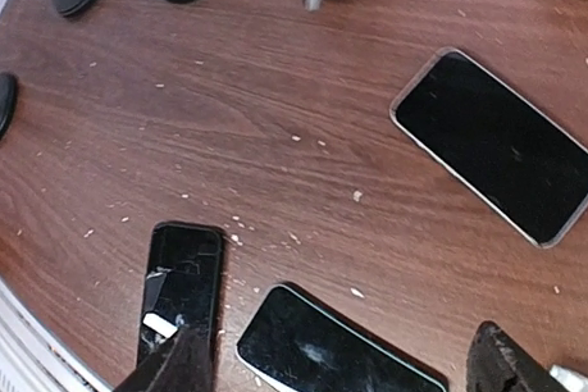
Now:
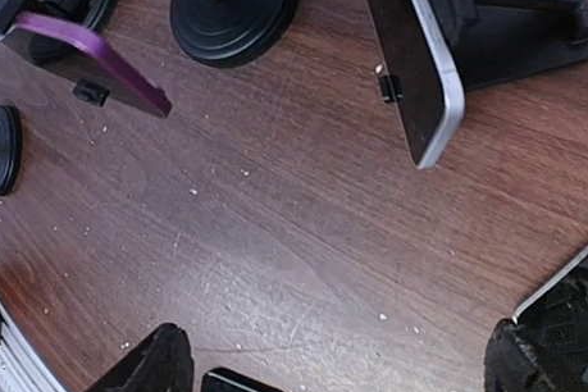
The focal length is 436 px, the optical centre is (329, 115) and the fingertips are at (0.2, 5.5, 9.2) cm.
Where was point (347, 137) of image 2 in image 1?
[269, 24]
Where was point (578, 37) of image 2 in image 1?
out of view
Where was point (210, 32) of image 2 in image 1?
out of view
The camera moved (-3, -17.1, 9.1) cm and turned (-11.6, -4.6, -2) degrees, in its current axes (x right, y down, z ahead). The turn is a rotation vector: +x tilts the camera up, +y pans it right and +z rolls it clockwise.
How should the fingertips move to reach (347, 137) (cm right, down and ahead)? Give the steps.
In image 1: (269, 24)
Lens distortion: small
Without the rotation = (269, 24) rotated by (11.6, 4.6, 2) degrees = (307, -74)
Disparity in y = -74 - 137 = -211 px
Pixels from centre = -74 - 115 = -189 px
Depth = (focal length * move down - pixels from centre * move ahead) / disparity = (436 * (-17.1) - (-189) * 9.1) / (-211) = (-7455.6 - (-1719.9)) / (-211) = -5735.7 / (-211) = 27.2 cm
Right of the camera = (x - centre x) * depth / focal length = (347 - 329) * 27.2 / 436 = 1.1 cm
Down from the camera = (y - centre y) * depth / focal length = (137 - 115) * 27.2 / 436 = 1.4 cm
Offset = (right, down, depth) - fingertips = (1.1, 1.4, 27.2) - (0.2, 5.5, 9.2) = (0.9, -4.1, 18.0) cm
Would the fingertips close on that exact spot? no
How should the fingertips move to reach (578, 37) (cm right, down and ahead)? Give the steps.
In image 1: out of view, so can't triangulate
Depth ~ 20.9 cm
Right of the camera ~ 13.6 cm
Down from the camera ~ -4.3 cm
Offset = (right, down, depth) - fingertips = (13.6, -4.3, 20.9) - (0.2, 5.5, 9.2) = (13.4, -9.8, 11.7) cm
Would the fingertips close on that exact spot? no
